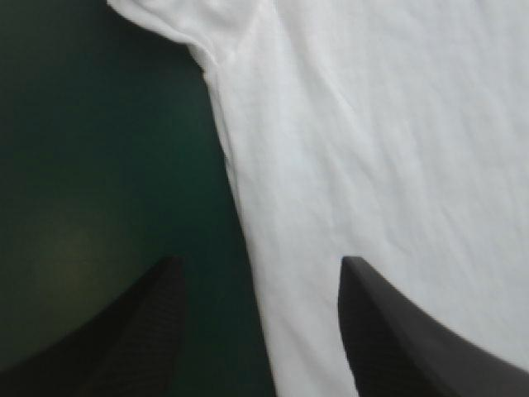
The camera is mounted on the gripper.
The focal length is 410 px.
[request] From the gripper's point of view, is the sleeve seen at (212, 26) more than 0.03 metres off center from its aim line? Answer in JSON.
[reply] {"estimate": true}
[request] Hey, can you tell me whether the T-shirt seen at (372, 119) is to the left of the gripper? Answer in JSON.
[reply] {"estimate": false}
[request] Should the gripper be moved down or up in the picture so that it moves toward the T-shirt seen at (372, 119)? Answer in JSON.
[reply] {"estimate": "up"}
